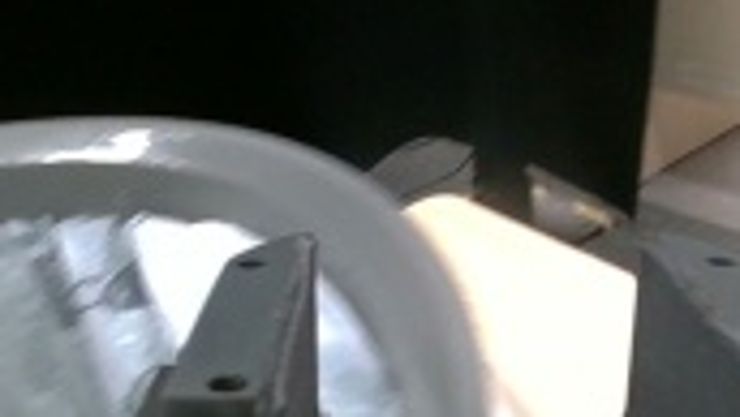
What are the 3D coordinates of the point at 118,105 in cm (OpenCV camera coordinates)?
(-41.4, -16.9, 156.2)

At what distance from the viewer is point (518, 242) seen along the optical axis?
27.93 inches

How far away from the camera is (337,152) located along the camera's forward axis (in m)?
1.933

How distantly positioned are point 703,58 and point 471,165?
0.557 meters

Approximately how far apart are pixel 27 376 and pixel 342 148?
172.6cm

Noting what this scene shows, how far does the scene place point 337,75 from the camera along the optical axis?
72.96 inches

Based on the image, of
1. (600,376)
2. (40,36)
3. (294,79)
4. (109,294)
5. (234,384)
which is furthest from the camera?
(294,79)

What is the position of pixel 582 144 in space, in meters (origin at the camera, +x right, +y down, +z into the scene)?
(0.398, -0.120, 1.741)

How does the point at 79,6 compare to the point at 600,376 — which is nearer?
the point at 600,376

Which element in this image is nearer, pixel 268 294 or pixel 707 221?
pixel 268 294

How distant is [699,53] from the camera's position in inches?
72.65

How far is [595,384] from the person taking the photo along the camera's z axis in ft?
1.808

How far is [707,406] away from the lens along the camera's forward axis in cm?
8.5

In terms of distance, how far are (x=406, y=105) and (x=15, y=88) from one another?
845 millimetres

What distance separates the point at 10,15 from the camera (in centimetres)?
138.9

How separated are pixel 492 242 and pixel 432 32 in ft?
4.277

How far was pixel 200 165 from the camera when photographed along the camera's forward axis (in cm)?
22.4

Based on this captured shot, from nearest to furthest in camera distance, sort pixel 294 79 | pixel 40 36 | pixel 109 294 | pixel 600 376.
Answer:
1. pixel 109 294
2. pixel 600 376
3. pixel 40 36
4. pixel 294 79

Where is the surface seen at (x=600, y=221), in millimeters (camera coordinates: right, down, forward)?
(494, 28, 1991)

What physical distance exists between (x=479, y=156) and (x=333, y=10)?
1.398 feet

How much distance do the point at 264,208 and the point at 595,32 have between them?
4.826 ft

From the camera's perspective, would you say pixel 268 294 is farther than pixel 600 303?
No

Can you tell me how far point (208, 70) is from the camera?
1.656 metres
